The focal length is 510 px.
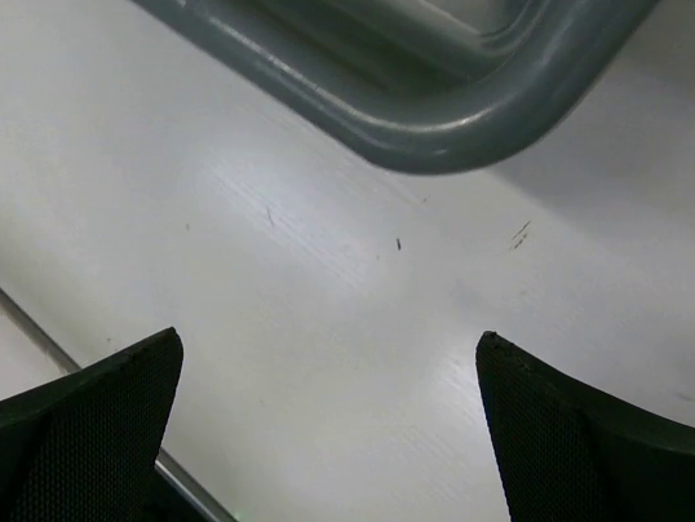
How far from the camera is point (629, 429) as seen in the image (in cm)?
7.6

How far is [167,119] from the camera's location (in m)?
0.358

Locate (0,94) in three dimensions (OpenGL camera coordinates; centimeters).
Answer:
(-28.8, 13.8, -42.1)

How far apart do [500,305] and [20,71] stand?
40.9cm

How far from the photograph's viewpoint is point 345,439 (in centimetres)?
35.9

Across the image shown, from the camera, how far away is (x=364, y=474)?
35.9 cm

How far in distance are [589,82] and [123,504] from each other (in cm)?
15.1

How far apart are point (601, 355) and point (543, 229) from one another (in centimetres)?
7.7

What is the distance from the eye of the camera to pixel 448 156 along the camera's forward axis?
142mm

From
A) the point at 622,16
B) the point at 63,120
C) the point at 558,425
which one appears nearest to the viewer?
the point at 558,425

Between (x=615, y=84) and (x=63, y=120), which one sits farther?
(x=63, y=120)

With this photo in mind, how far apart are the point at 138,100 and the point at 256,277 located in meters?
0.152

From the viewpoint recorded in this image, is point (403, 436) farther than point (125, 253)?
No

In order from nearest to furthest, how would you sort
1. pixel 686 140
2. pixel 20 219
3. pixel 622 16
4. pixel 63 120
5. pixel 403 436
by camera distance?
pixel 622 16, pixel 686 140, pixel 403 436, pixel 63 120, pixel 20 219

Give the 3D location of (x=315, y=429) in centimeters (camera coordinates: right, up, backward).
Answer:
(-2.3, -12.3, -36.7)

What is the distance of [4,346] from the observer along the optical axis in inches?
19.49

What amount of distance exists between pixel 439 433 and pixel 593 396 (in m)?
0.252

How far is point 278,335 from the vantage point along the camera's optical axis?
1.186ft

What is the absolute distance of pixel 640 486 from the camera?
6.4 cm

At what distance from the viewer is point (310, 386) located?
1.182 ft

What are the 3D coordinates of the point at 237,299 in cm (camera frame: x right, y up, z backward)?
(-8.0, -2.8, -36.9)

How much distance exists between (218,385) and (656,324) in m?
0.303

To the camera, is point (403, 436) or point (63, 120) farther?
point (63, 120)
